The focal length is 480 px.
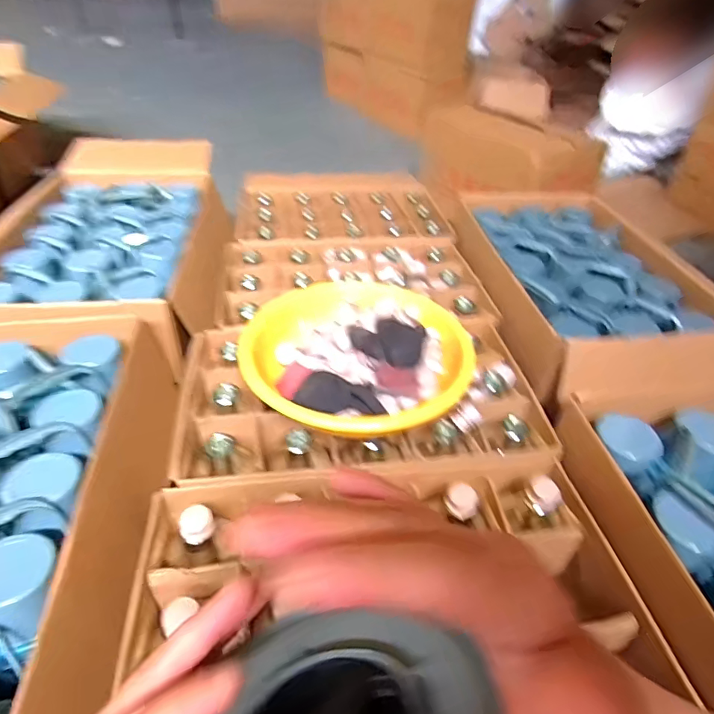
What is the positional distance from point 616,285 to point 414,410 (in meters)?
0.615

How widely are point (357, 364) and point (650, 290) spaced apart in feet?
2.385

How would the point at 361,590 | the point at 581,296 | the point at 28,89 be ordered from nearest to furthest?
1. the point at 361,590
2. the point at 581,296
3. the point at 28,89

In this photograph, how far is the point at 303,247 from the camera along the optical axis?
3.961 ft

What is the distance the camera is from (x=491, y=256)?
1.114 meters

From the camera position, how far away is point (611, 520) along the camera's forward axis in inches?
25.04

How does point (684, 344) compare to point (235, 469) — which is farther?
point (684, 344)

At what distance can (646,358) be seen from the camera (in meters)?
1.003

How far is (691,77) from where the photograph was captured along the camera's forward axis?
2201mm

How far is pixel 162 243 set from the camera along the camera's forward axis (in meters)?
1.106

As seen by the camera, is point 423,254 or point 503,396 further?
point 423,254

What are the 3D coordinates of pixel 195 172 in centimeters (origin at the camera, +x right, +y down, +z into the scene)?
(-46.3, -52.7, 137.5)

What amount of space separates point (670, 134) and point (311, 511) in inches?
113.37

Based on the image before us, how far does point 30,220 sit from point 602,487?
4.342 ft

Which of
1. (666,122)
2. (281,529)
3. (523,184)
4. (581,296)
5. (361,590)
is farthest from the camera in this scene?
(666,122)

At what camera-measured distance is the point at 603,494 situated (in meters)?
0.651

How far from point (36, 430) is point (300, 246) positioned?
72.8cm

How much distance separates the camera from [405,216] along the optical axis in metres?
1.379

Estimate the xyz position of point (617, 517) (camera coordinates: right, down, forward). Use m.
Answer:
(0.340, 0.210, 0.627)

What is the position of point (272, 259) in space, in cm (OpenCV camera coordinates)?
(-20.3, -23.6, 116.2)

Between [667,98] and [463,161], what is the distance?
3.586 feet

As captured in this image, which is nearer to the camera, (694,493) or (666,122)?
(694,493)

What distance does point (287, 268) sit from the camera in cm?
115.5
